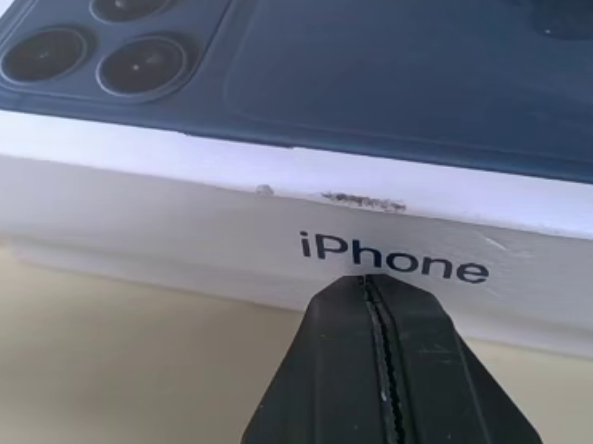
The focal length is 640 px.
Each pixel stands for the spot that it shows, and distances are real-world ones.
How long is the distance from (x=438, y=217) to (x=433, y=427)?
31 millimetres

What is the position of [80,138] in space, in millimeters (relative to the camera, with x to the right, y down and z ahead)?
(-33, -13, 99)

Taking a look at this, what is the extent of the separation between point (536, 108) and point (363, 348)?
47mm

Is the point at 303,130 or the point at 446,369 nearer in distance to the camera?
the point at 446,369

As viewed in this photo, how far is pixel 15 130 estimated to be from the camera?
102 millimetres

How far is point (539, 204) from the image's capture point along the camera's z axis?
0.274ft

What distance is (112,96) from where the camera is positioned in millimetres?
104

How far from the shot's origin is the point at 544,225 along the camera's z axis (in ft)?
0.268

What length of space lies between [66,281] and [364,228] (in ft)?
0.246

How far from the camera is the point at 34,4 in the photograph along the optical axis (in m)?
0.123

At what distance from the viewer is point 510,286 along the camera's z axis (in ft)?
0.310

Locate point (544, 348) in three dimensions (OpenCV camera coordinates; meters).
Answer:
(0.044, 0.023, 0.111)

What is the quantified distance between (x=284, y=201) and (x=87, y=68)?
0.046 metres

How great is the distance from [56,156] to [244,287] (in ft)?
0.134

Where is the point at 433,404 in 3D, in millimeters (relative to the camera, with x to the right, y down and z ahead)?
(14, 19, 64)

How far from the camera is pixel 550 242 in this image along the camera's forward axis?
83 millimetres

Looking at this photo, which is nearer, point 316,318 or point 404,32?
point 316,318

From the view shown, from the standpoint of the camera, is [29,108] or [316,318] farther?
[29,108]

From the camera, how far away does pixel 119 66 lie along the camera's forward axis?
4.25 inches

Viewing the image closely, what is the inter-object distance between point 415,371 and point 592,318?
4.4cm

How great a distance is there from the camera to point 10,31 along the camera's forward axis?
11.8cm
